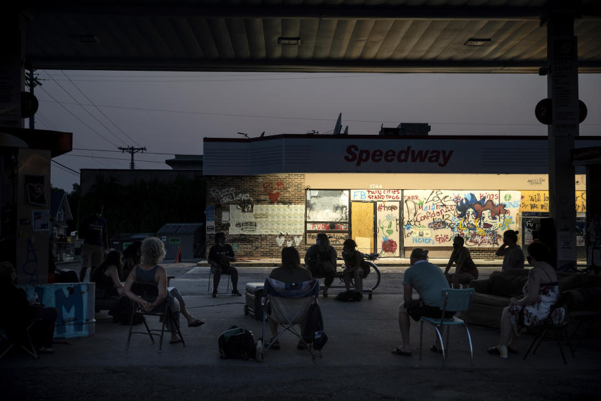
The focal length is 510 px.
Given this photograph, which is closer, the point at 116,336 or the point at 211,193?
the point at 116,336

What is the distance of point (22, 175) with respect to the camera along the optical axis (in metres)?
8.30

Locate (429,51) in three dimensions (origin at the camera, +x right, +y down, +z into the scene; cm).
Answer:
(399, -461, 1584)

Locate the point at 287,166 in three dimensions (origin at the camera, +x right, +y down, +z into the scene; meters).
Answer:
(-0.57, -1.46, 21.80)

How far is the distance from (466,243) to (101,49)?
16432mm

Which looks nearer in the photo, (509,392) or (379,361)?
(509,392)

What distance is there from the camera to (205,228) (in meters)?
26.2

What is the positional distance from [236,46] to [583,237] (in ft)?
55.8

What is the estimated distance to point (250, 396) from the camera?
5.00 meters

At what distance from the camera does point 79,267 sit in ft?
70.9

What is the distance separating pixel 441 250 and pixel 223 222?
9.73 meters

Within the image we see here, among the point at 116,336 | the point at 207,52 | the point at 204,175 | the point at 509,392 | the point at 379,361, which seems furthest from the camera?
the point at 204,175

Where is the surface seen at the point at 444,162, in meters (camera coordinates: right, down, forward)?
(6.15, -1.62, 21.88)

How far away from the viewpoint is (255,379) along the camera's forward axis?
5.59 metres

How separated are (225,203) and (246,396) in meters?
17.8

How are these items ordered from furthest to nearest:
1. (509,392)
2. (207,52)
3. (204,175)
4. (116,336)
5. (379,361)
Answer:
(204,175)
(207,52)
(116,336)
(379,361)
(509,392)

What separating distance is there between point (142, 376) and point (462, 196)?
63.3 ft

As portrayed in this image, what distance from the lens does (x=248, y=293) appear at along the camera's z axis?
30.4 ft

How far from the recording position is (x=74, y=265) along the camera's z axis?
22.8 metres

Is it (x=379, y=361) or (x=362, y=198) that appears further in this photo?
(x=362, y=198)

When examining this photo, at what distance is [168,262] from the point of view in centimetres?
2222

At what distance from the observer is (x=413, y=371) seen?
595cm

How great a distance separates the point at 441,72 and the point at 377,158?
538 centimetres
